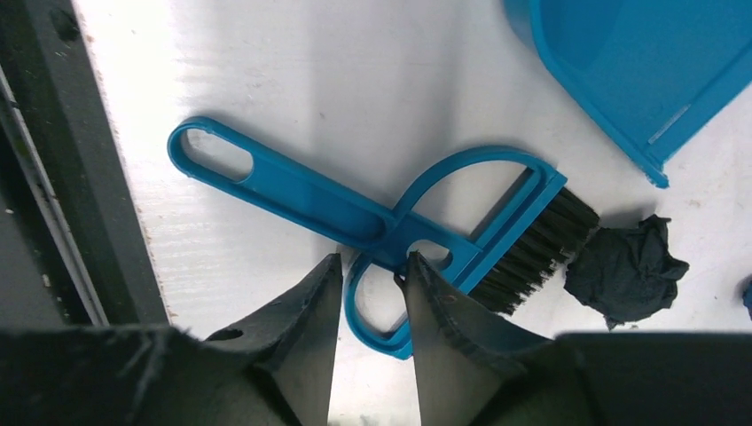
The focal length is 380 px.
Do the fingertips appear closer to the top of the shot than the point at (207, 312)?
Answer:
Yes
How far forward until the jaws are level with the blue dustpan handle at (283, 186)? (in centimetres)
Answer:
0.9 centimetres
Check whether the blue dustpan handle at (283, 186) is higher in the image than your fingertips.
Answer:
Yes
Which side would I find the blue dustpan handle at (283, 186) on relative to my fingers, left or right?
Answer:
Left
